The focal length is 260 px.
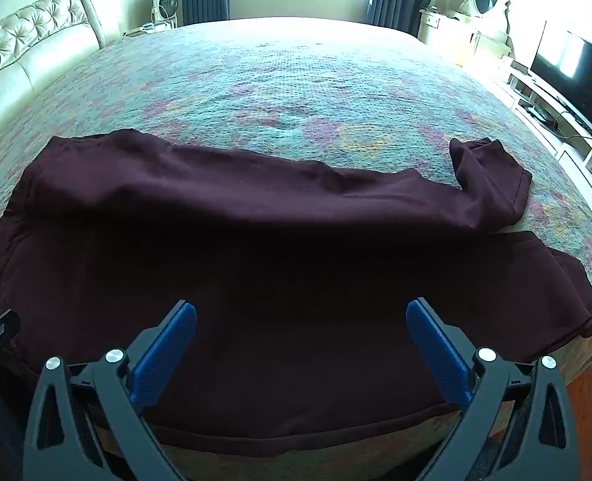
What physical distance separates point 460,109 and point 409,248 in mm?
417

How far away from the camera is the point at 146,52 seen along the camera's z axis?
0.618 meters

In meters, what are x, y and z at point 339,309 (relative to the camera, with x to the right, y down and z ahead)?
(0.027, 0.044, 0.158)

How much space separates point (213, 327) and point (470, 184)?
0.811ft

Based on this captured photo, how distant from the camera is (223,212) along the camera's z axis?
0.539ft

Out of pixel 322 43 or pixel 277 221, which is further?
pixel 322 43

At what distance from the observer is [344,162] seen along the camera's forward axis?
258mm

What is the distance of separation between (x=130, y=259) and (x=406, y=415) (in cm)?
21.3

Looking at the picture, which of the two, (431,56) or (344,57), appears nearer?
(344,57)

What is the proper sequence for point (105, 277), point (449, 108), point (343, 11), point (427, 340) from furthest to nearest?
point (343, 11), point (449, 108), point (105, 277), point (427, 340)

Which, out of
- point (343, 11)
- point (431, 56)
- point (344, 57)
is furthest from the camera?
point (343, 11)

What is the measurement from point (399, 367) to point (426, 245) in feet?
0.292

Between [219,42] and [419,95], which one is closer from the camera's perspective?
[419,95]

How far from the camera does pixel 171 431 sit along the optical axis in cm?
10.6

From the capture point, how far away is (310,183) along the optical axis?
22.6 centimetres

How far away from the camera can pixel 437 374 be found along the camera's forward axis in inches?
3.00

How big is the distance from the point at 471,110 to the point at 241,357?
22.85 inches

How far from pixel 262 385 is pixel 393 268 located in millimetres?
117

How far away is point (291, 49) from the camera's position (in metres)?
0.526

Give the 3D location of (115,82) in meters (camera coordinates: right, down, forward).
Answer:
(-0.472, -0.399, 0.445)

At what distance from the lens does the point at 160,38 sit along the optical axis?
0.783 meters

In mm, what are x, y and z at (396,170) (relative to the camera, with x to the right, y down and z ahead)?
(108, -75, 255)

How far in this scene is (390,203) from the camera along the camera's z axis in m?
0.179
